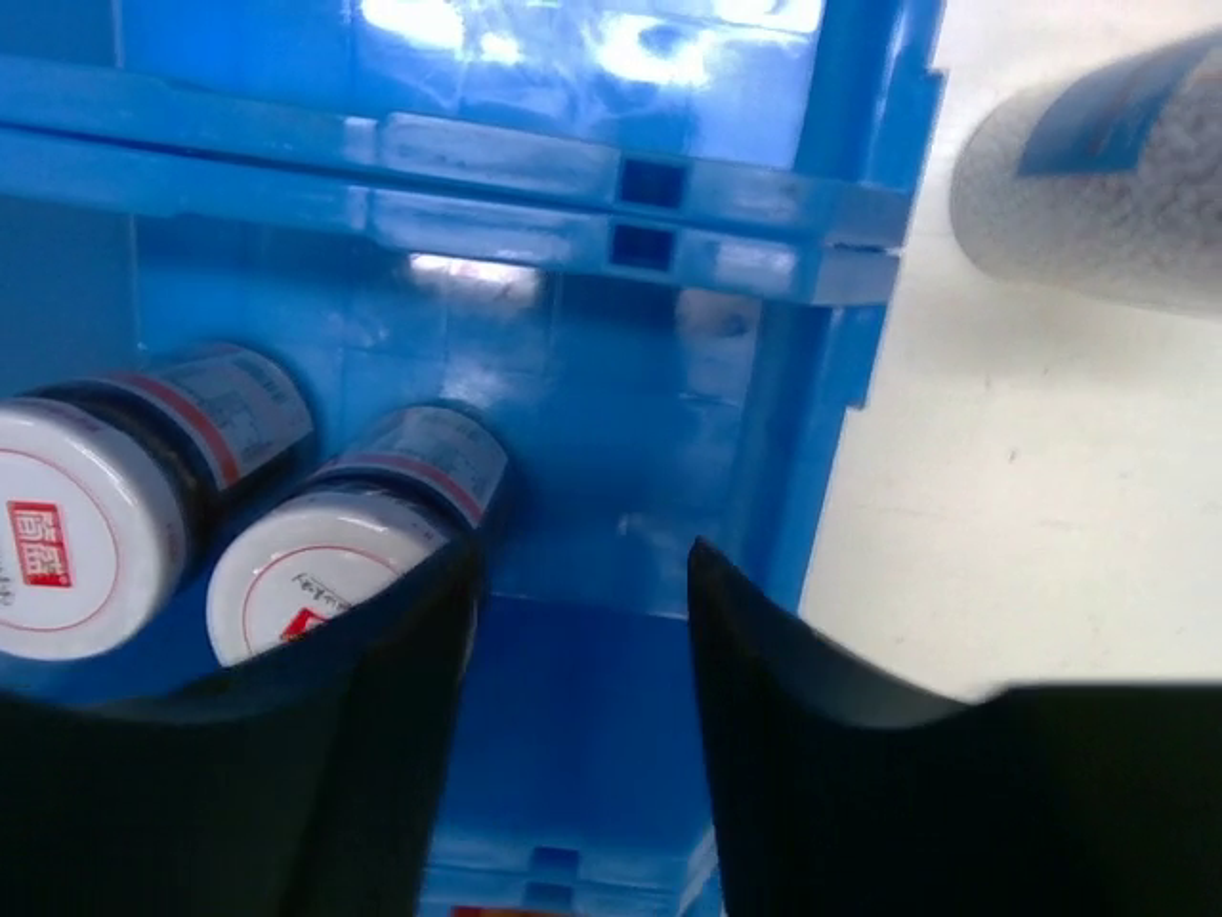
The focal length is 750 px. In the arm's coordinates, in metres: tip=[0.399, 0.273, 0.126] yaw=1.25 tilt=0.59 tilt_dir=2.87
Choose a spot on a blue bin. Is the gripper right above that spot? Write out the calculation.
Blue bin: at (669, 344)
Going straight down, the gripper lands at: (604, 424)
Gap right in the image ≈ 0.022 m
Gap up in the image ≈ 0.027 m
Image right, in the arm's axes = (cos(yaw), sin(yaw)) = (cos(1.25), sin(1.25)) = (0.315, 0.949)
Image up, in the arm's axes = (-sin(yaw), cos(yaw)) = (-0.949, 0.315)
Move = gap right × image right + gap up × image up = 0.022 × (0.315, 0.949) + 0.027 × (-0.949, 0.315) = (-0.019, 0.029) m
New position = tip + move = (0.399, 0.273) + (-0.019, 0.029) = (0.380, 0.302) m
Distance to move = √((-0.019)² + 0.029²) = 0.035 m
Lined up (within 0.02 m)? 0.035 ≥ 0.02, so no
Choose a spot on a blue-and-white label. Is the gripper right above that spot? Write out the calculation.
Blue-and-white label: at (1093, 132)
Going straight down, the gripper lands at: (604, 424)
Gap right in the image ≈ 0.110 m
Gap up in the image ≈ 0.084 m
Image right, in the arm's axes = (cos(yaw), sin(yaw)) = (cos(1.25), sin(1.25)) = (0.315, 0.949)
Image up, in the arm's axes = (-sin(yaw), cos(yaw)) = (-0.949, 0.315)
Move = gap right × image right + gap up × image up = 0.110 × (0.315, 0.949) + 0.084 × (-0.949, 0.315) = (-0.045, 0.131) m
New position = tip + move = (0.399, 0.273) + (-0.045, 0.131) = (0.354, 0.404) m
Distance to move = √((-0.045)² + 0.131²) = 0.139 m
Lined up (within 0.02 m)? 0.139 ≥ 0.02, so no
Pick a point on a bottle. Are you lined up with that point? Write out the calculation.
Bottle: at (125, 467)
Going straight down, the gripper lands at: (604, 424)
Gap right in the image ≈ -0.101 m
Gap up in the image ≈ 0.012 m (measured in the arm's xy plane; from this camera angle, the point appears below the landing spot)
Image right, in the arm's axes = (cos(yaw), sin(yaw)) = (cos(1.25), sin(1.25)) = (0.315, 0.949)
Image up, in the arm's axes = (-sin(yaw), cos(yaw)) = (-0.949, 0.315)
Move = gap right × image right + gap up × image up = -0.101 × (0.315, 0.949) + 0.012 × (-0.949, 0.315) = (-0.043, -0.092) m
New position = tip + move = (0.399, 0.273) + (-0.043, -0.092) = (0.356, 0.181) m
Distance to move = √((-0.043)² + (-0.092)²) = 0.102 m
Lined up (within 0.02 m)? 0.102 ≥ 0.02, so no
